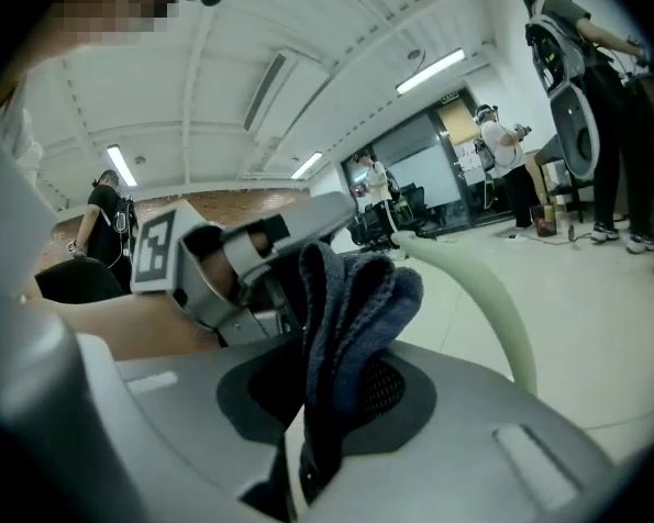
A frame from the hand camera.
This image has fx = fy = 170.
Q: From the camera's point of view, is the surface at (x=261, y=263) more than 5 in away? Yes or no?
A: No.
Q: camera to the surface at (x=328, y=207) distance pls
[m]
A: 0.116 m.
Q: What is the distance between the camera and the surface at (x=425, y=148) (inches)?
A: 101.8 in.
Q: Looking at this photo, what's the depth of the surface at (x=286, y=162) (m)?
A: 3.818 m.
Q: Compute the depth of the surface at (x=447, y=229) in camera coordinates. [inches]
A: 108.0 in.
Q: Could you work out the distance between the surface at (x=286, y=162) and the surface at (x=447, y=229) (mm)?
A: 4086 mm.
